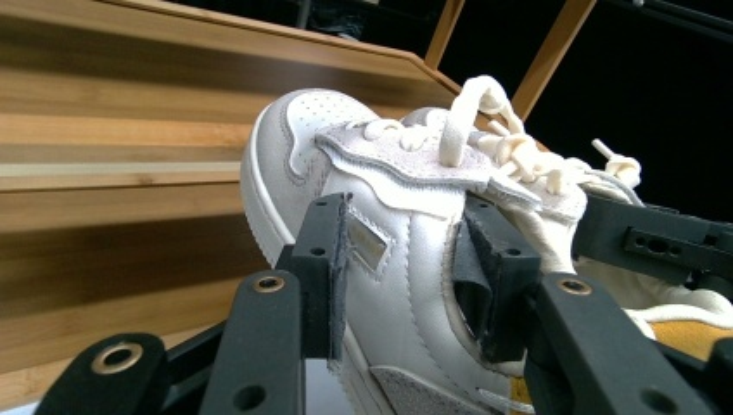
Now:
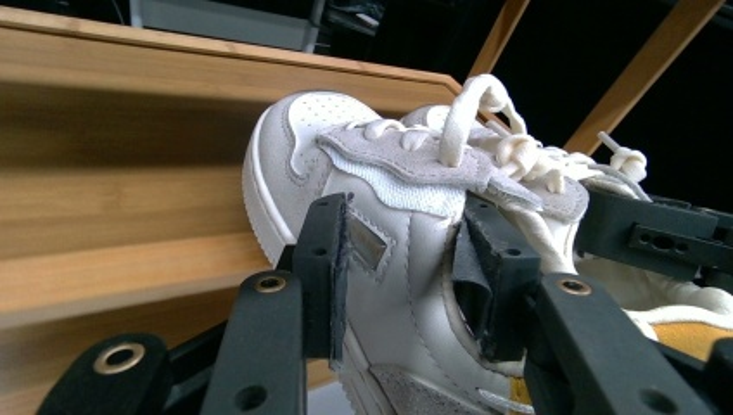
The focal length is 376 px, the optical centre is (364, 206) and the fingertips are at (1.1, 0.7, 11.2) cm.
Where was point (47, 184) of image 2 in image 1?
[29, 79]
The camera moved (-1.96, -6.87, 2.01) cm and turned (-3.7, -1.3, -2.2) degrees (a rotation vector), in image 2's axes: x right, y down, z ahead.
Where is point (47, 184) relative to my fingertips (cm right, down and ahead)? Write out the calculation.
In image 1: (29, 79)
Lens distortion: small
Without the rotation = (29, 79) rotated by (3.7, 1.3, 2.2) degrees = (41, 41)
Disparity in y = 41 - 184 = -143 px
Pixels from centre = 41 - 206 = -165 px
Depth = (focal length * move down - pixels from centre * move ahead) / disparity = (376 * (-6.87) - (-165) * 2.01) / (-143) = (-2583.12 - (-331.65)) / (-143) = -2251.47 / (-143) = 15.7 cm
Right of the camera ~ -13.4 cm
Down from the camera ~ -1.0 cm
Offset = (right, down, depth) - fingertips = (-13.4, -1.0, 15.7) - (1.1, 0.7, 11.2) = (-14.5, -1.7, 4.5) cm
Would closing now pinch that exact spot? no
